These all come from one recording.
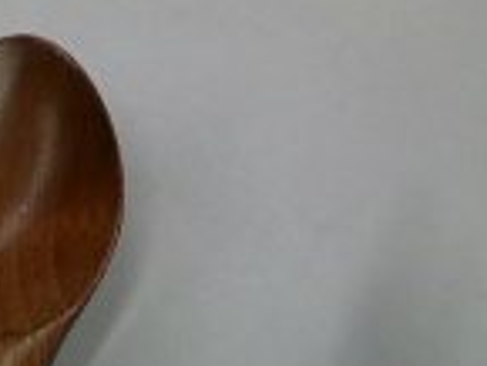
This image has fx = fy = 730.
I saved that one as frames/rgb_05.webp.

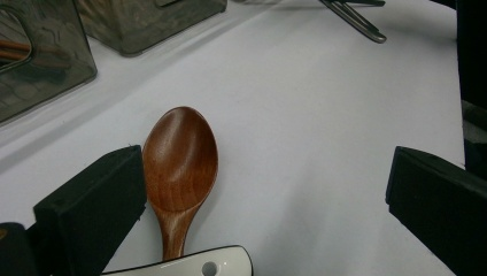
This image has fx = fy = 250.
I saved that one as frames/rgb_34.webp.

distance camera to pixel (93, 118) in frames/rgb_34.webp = 16.4 cm.
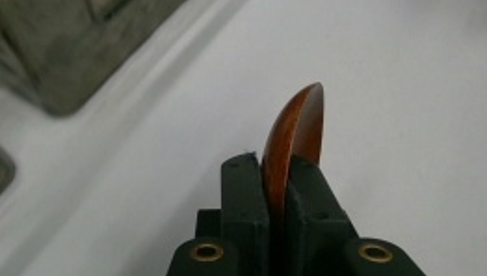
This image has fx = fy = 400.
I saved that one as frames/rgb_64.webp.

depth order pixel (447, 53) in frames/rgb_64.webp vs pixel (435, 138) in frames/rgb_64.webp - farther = Pixel (447, 53) in frames/rgb_64.webp.
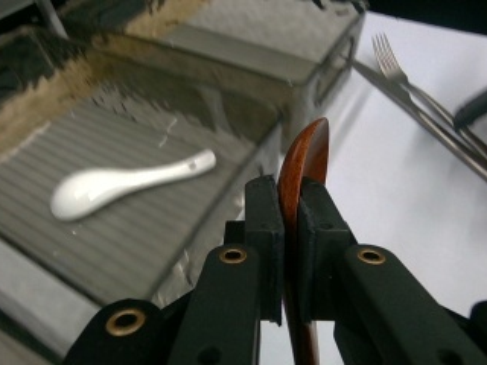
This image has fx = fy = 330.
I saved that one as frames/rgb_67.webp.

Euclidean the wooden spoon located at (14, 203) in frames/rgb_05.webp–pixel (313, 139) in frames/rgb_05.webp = 7.3 cm.
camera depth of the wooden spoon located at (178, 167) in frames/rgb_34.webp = 13.7 cm.
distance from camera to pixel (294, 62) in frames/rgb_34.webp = 24.7 cm.
